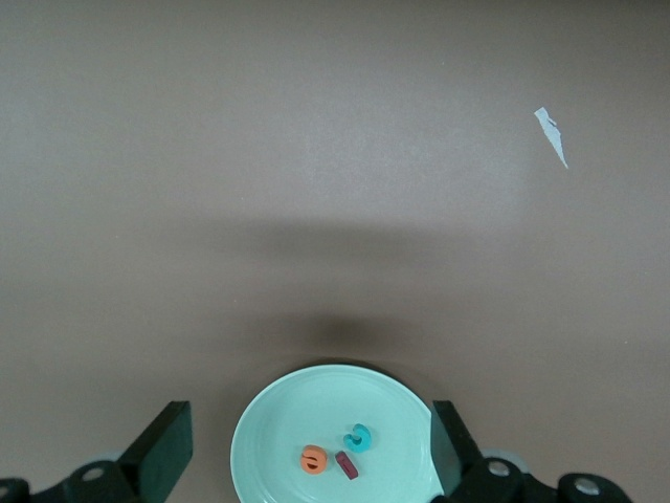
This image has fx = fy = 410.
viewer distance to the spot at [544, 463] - 37.8 centimeters
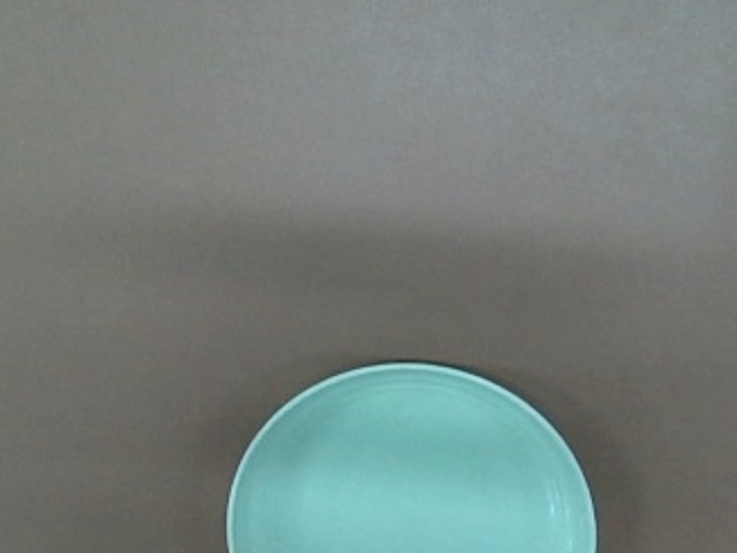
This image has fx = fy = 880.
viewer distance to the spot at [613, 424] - 46.0 centimeters
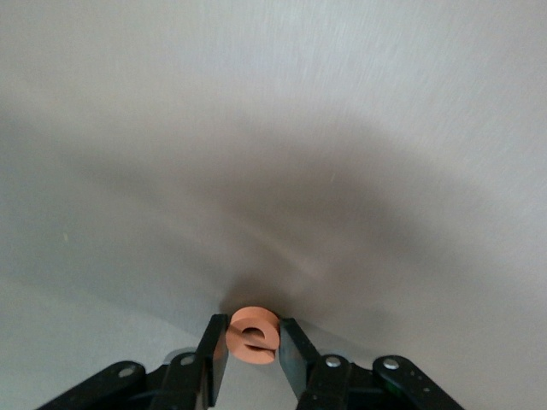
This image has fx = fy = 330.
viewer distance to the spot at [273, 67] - 12.3 centimeters
